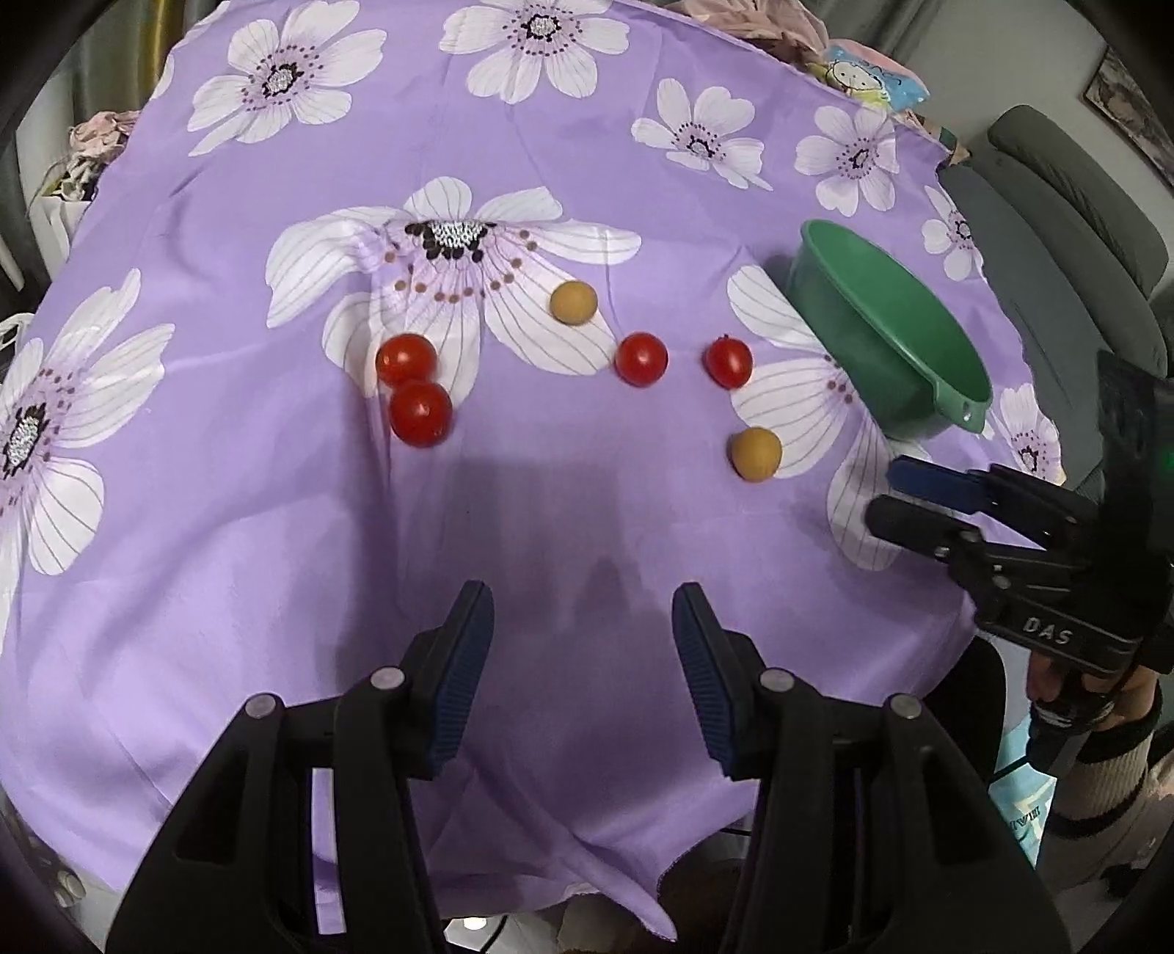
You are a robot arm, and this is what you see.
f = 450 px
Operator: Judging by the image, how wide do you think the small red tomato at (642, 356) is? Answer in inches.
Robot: 1.0 in.
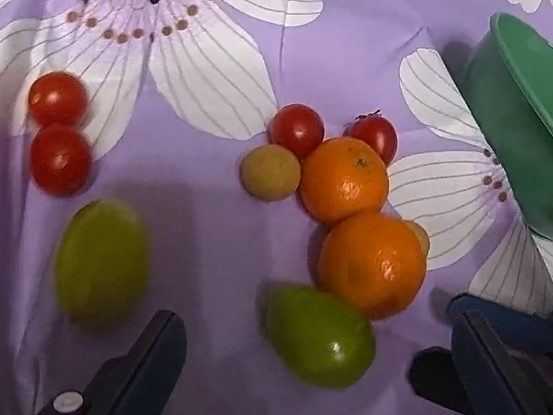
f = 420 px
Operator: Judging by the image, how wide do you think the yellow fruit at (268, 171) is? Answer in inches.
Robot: 1.0 in.
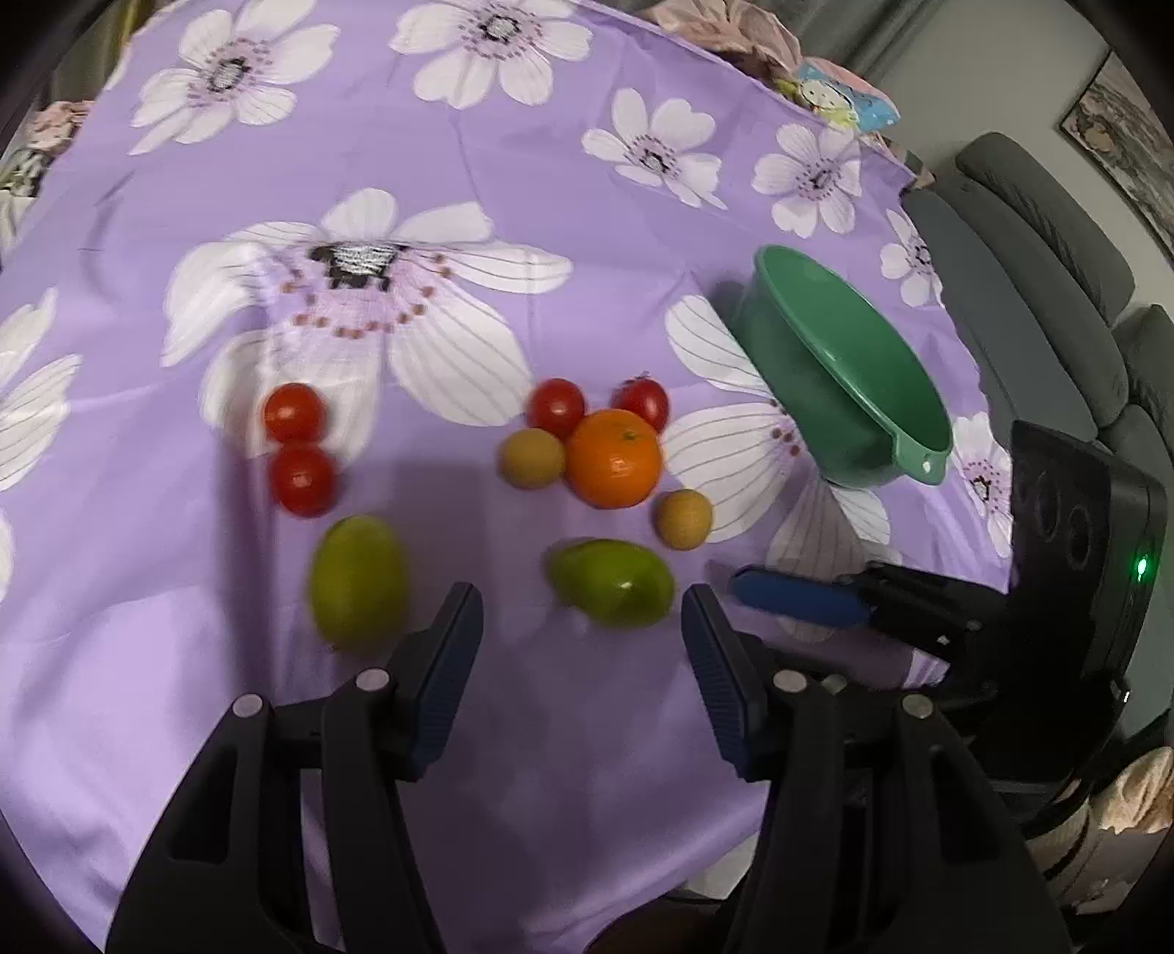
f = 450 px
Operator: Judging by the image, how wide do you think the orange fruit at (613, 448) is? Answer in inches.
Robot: 1.5 in.
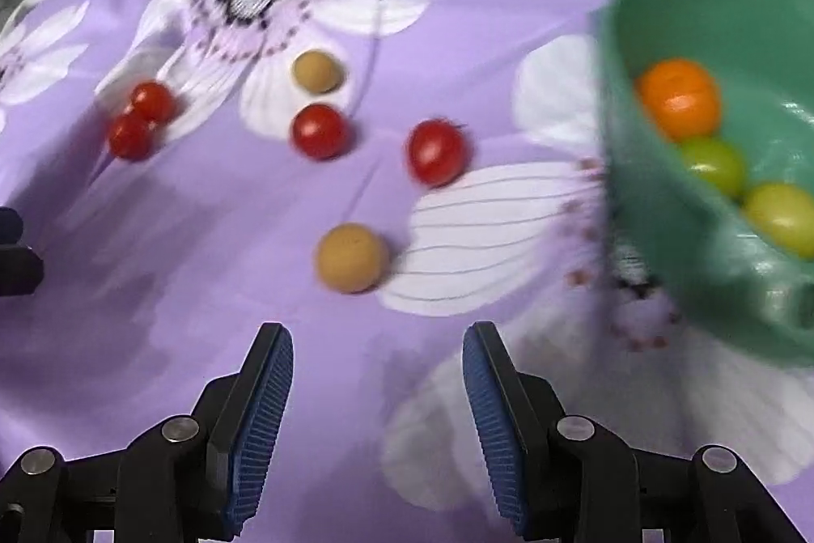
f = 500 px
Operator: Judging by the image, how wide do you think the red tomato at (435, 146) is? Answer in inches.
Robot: 1.1 in.
